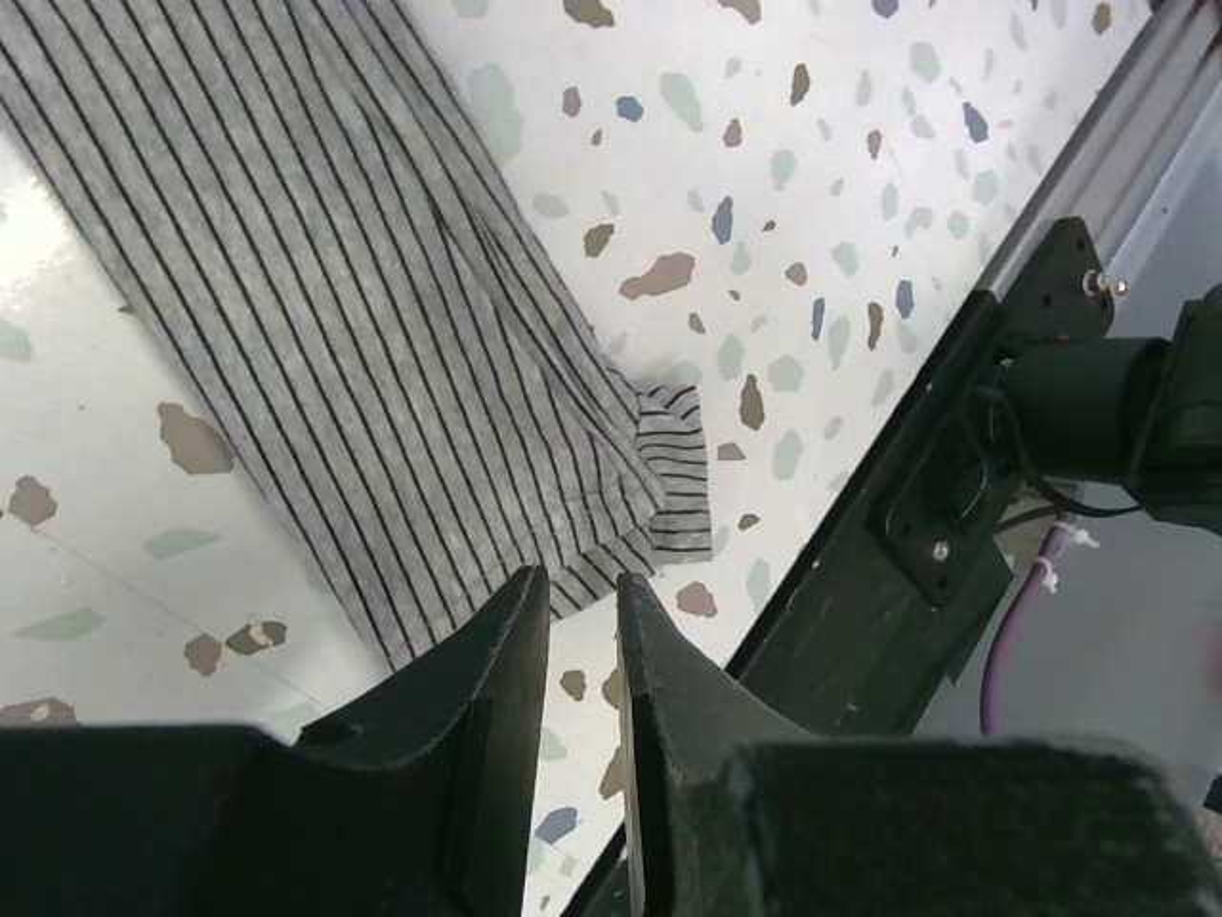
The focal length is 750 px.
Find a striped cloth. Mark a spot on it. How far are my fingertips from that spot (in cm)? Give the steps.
Where the fingertips would meet: at (582, 588), depth ≈ 14.8 cm
Striped cloth: at (273, 172), depth ≈ 17.8 cm
Ahead = object depth - fingertip depth = 17.8 - 14.8 = 3.0 cm
Right of the fingertips ≈ -7.6 cm
Down from the fingertips ≈ -9.5 cm
Total distance = sqrt(ahead^2 + right^2 + down^2) = sqrt(3.0^2 + (-7.6)^2 + (-9.5)^2) = 12.5 cm
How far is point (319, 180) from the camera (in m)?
0.184
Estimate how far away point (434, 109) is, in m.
0.197
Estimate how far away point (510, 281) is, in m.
0.215
